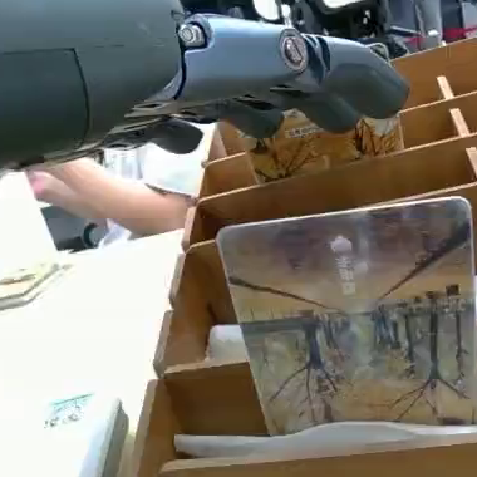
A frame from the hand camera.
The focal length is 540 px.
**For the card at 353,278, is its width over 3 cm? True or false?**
True.

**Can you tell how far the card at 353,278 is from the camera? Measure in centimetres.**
11.0 cm.

